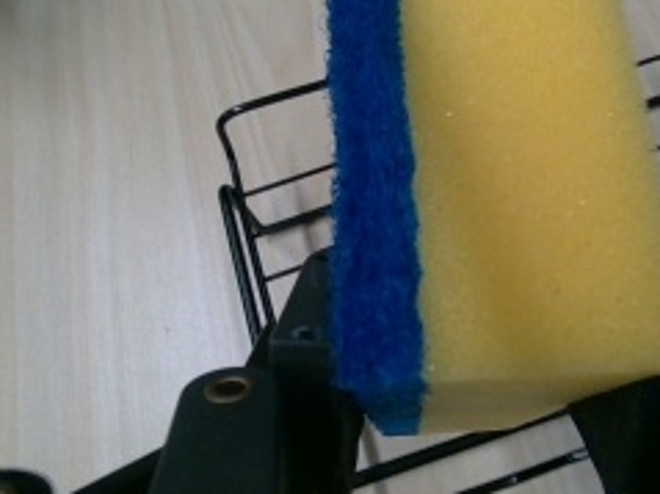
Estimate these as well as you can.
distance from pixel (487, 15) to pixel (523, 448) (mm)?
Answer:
Around 179 millimeters.
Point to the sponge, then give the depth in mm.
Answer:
(509, 164), 60 millimeters
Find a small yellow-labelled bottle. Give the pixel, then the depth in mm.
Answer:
Small yellow-labelled bottle not found.
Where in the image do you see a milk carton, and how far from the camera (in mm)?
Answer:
Not in view.
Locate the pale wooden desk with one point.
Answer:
(26, 191)
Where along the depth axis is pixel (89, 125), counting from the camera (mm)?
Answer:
Around 303 millimeters.
